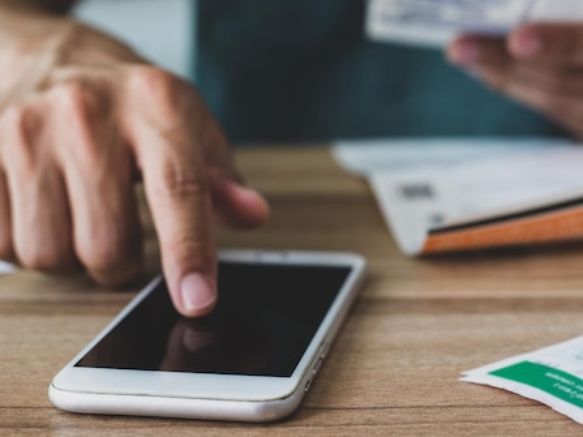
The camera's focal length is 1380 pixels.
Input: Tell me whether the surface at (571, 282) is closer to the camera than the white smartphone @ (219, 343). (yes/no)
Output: no
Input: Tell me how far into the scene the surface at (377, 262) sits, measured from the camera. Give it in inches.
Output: 20.3
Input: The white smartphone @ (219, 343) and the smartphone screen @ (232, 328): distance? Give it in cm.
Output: 1.4
